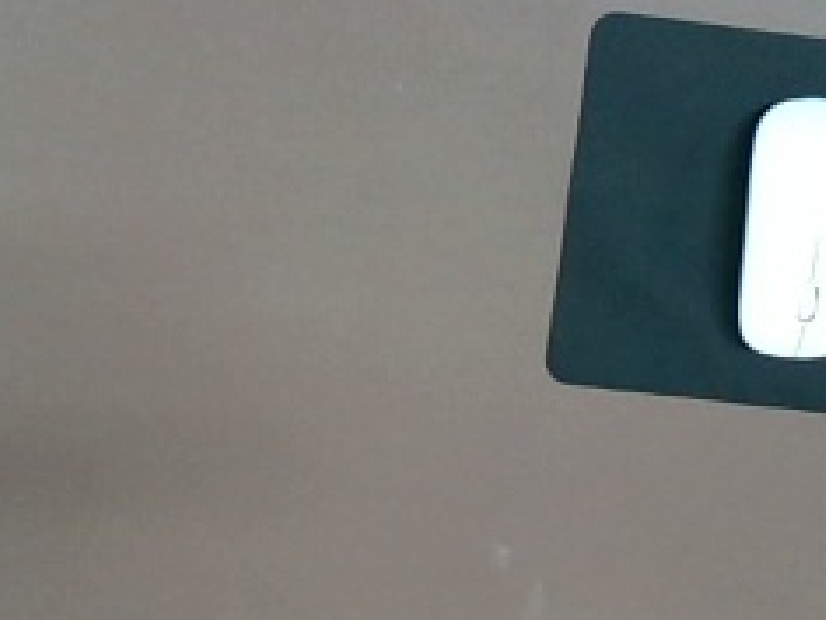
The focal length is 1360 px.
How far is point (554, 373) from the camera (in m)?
0.596
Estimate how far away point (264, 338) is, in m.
0.590
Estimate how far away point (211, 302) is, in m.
0.588
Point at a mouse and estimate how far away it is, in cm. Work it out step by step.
Location: (817, 145)
Edges: (804, 357), (825, 99)
Apparent size = sqrt((825 - 804)**2 + (357 - 99)**2) = 259 px
Actual size ~ 11.2 cm
Depth = focal length * actual size / apparent size = 1360 * 11.2 / 259 = 58.8 cm
